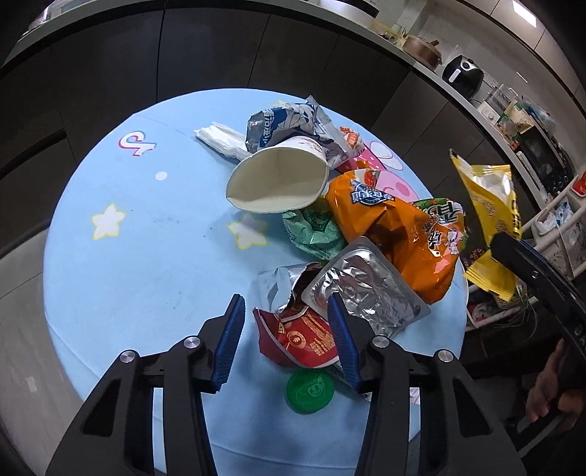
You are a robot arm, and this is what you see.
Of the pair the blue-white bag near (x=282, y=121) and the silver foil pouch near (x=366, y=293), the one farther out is the blue-white bag.
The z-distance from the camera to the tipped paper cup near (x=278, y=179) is 6.1 in.
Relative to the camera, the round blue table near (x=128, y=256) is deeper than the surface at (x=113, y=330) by 1.2 in.
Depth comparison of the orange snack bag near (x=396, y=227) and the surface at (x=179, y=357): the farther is the orange snack bag near (x=396, y=227).
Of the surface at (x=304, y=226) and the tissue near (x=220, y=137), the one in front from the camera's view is the surface at (x=304, y=226).
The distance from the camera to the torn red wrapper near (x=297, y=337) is 5.9 in.
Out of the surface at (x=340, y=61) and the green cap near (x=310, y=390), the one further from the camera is the surface at (x=340, y=61).
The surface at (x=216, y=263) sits 6.9 in from the camera.
